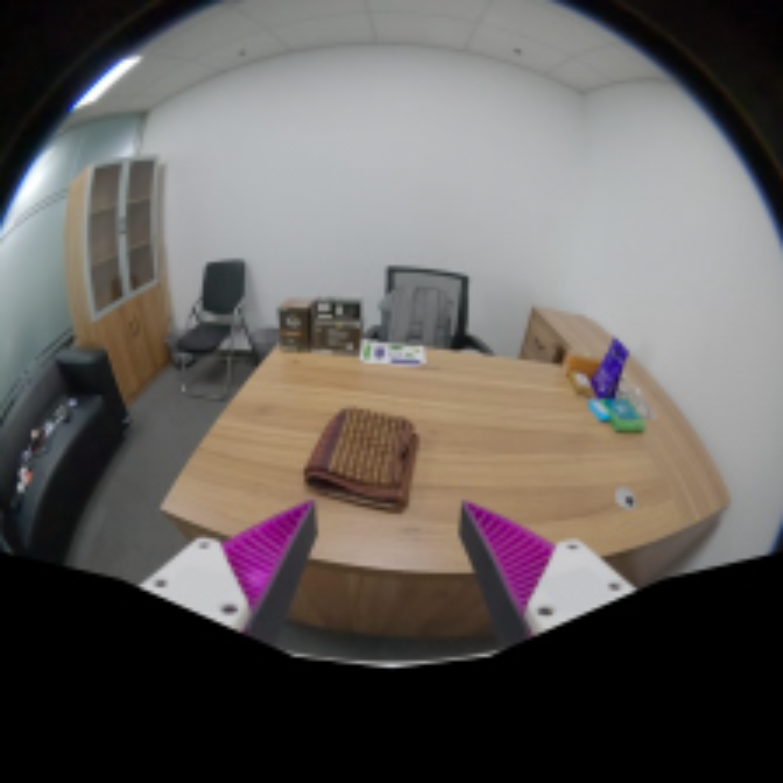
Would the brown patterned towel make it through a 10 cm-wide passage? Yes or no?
no
